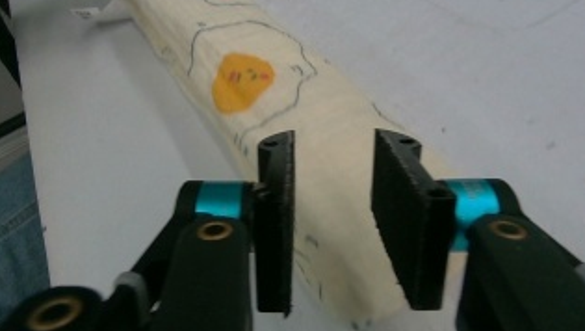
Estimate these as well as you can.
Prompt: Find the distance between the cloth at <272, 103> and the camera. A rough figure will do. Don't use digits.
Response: Twenty centimetres.

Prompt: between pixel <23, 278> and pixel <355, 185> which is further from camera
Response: Pixel <23, 278>.

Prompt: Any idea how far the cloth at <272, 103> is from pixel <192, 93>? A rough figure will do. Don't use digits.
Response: Seven centimetres.

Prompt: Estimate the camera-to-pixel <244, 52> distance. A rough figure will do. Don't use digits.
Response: Twenty-two centimetres.

